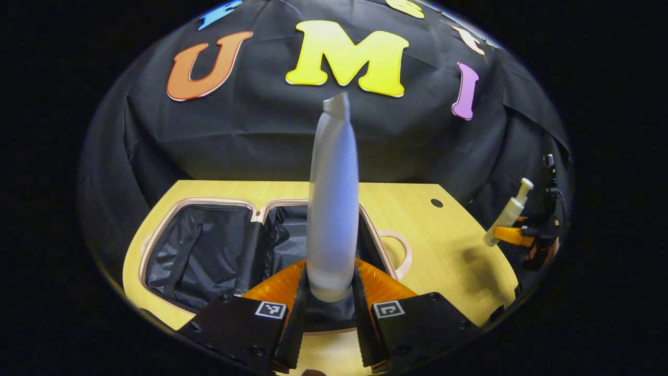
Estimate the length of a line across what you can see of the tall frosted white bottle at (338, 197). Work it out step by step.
Real size ≈ 2.8 cm
Endpoints: (309, 196), (358, 199)
Size in pixels = √((358 − 309)² + (199 − 196)²) = 49 px
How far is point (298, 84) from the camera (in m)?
0.345
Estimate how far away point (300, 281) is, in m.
0.100
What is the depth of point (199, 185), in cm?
43.1
